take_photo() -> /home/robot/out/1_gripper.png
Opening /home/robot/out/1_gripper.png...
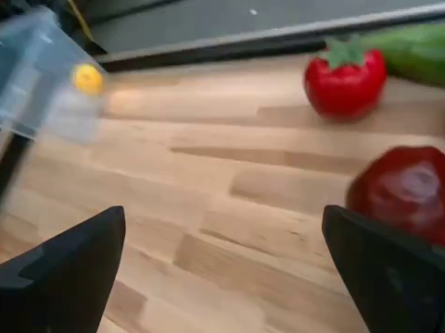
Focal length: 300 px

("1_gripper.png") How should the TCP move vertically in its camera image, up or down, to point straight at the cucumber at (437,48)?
up

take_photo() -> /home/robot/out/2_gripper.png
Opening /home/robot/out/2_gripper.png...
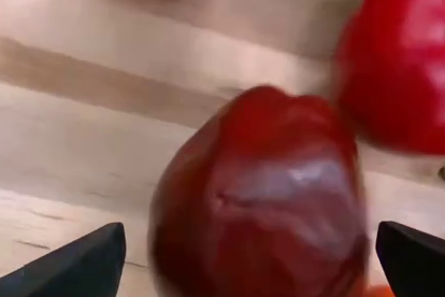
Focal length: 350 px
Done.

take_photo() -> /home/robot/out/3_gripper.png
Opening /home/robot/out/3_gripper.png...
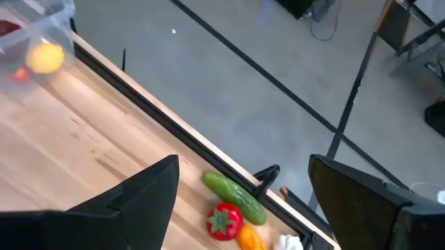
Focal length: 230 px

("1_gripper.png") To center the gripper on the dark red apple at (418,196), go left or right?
right

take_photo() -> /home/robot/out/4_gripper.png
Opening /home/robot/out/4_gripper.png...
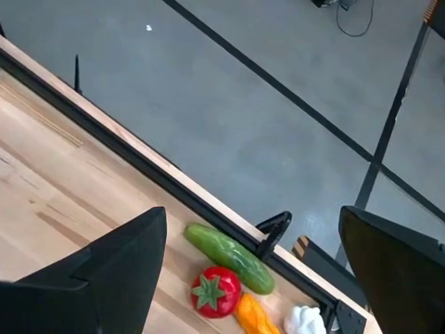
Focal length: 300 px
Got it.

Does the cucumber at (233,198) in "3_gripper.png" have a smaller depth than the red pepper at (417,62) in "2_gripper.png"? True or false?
false

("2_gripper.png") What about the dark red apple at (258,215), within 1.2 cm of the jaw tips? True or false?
false

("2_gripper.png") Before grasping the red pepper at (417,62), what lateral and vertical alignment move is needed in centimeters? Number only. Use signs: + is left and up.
-5, +5

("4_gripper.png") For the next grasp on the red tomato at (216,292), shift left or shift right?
left

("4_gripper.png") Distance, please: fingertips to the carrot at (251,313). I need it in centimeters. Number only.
38

